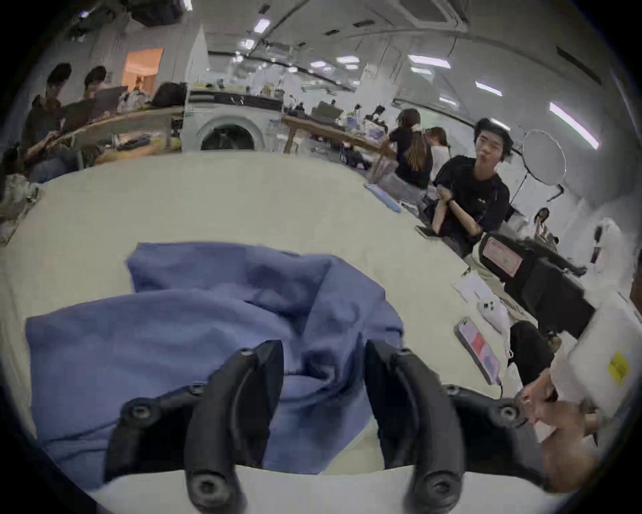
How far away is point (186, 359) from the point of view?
0.137 m

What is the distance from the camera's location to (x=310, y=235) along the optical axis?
1.221ft

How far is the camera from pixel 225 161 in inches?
21.89

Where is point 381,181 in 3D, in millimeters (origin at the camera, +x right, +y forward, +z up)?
(493, 1422, 620)

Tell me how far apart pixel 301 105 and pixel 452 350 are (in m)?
8.108

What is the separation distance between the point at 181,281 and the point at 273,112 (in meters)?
1.128

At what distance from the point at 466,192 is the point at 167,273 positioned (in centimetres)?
117.1

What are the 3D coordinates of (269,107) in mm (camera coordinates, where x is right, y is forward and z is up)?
(-300, 851, 867)

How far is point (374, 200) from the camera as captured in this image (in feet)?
2.272

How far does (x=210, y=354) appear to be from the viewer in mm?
149

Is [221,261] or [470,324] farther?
[470,324]

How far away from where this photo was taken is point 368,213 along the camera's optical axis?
0.564 m

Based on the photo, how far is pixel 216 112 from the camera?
0.726 meters

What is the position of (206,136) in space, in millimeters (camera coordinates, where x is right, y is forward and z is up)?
(-647, 802, 686)

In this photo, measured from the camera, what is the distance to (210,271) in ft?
0.671

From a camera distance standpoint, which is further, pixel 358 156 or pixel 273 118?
pixel 358 156

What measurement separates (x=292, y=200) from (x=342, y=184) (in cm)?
32.1

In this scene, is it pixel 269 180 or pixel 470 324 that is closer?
pixel 470 324

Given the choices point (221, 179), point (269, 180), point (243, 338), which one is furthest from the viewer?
point (269, 180)

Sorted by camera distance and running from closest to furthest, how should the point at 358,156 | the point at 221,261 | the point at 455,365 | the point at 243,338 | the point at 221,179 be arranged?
the point at 243,338 < the point at 221,261 < the point at 455,365 < the point at 221,179 < the point at 358,156

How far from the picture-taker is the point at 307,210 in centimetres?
44.5

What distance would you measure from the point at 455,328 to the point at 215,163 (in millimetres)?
805

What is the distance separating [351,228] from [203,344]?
0.388 meters
